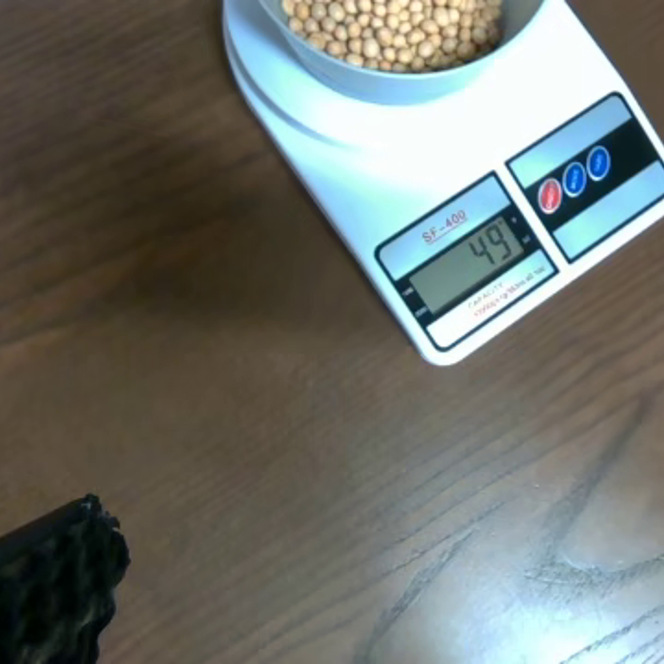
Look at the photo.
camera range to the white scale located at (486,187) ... 270 millimeters
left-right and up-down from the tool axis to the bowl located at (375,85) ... Left by 13 millimeters and up by 57 millimeters
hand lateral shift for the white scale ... Right by 34 millimeters
